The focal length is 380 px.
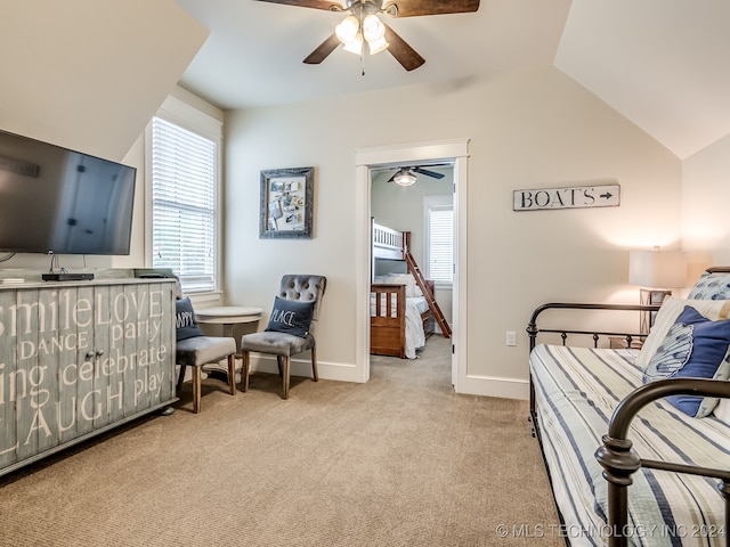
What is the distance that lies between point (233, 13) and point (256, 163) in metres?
1.64

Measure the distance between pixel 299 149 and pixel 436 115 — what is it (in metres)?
1.37

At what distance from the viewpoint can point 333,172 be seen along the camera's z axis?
3.72 metres

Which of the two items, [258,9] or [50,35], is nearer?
[50,35]

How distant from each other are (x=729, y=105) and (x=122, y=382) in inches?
152

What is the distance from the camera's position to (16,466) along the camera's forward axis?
73.5 inches

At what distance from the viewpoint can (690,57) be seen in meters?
2.01

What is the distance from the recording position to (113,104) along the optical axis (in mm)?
2574

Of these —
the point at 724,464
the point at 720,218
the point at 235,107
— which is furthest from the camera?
the point at 235,107

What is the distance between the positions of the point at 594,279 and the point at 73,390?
359 cm

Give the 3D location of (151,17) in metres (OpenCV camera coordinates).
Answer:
(-1.30, -1.56, 2.34)

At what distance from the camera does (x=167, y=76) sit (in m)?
2.75

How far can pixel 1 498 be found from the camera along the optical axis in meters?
1.77

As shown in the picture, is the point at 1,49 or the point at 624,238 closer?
the point at 1,49

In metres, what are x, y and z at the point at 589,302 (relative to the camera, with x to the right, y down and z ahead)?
(1.77, 0.23, 3.02)

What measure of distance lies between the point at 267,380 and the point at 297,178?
201 cm

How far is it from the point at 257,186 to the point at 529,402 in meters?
3.21

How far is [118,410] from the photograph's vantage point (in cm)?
239

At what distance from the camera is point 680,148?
107 inches

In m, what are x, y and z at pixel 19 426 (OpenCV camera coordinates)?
(-1.70, 0.75, 1.89)

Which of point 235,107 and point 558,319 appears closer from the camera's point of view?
point 558,319

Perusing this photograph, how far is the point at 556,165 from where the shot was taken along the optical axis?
122 inches

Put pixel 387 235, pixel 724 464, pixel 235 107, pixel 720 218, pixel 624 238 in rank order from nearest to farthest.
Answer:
pixel 724 464 → pixel 720 218 → pixel 624 238 → pixel 235 107 → pixel 387 235
